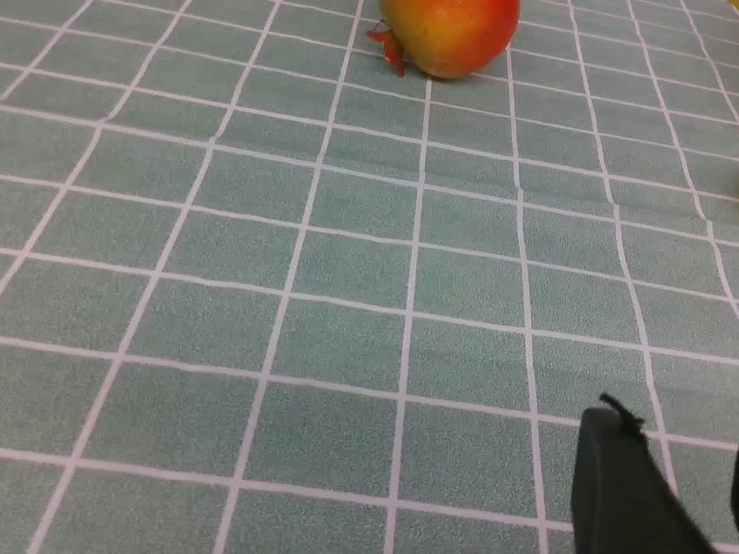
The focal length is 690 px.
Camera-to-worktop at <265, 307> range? 10.0 in.
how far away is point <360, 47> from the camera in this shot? 15.7 in.
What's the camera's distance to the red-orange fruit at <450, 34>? 13.7 in.
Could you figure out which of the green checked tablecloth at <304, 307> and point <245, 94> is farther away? Point <245, 94>.
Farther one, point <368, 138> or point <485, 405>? Point <368, 138>.
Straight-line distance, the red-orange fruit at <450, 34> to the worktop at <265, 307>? 7.1 in.
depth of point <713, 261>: 12.2 in.
